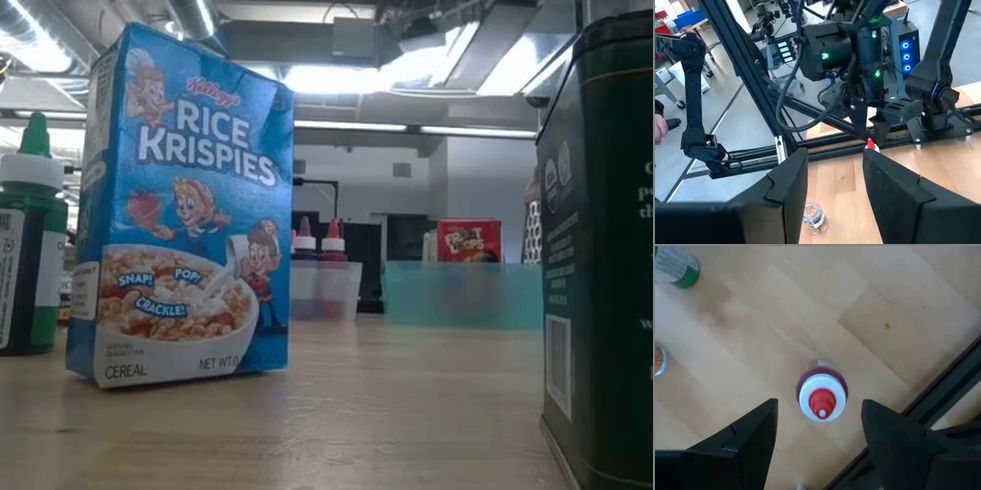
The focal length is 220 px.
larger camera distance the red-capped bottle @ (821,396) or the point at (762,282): point at (762,282)
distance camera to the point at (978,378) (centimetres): 20.5
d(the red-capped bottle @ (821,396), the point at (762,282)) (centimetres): 14.8
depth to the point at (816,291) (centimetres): 21.5
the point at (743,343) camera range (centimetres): 21.8
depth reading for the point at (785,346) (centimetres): 21.9
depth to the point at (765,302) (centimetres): 21.5
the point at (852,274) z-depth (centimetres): 21.4
